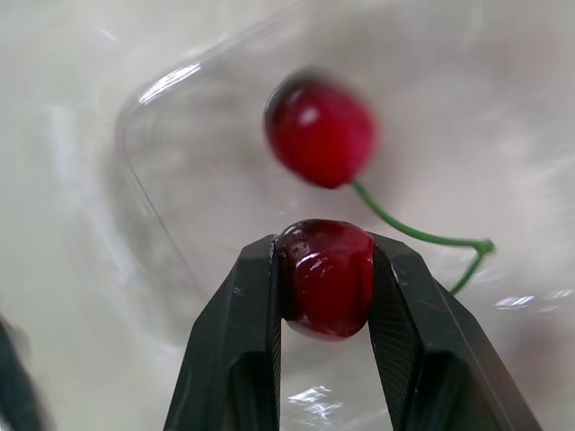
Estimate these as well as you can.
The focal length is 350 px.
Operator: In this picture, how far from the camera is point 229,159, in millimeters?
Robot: 119 millimeters
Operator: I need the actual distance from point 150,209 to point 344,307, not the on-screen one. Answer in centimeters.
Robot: 7.7 centimeters
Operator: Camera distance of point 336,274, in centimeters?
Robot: 8.0 centimeters
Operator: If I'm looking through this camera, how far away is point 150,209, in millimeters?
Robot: 123 millimeters
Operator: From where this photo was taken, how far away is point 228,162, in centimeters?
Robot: 11.9 centimeters
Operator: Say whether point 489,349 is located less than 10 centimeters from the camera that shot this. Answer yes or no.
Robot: yes
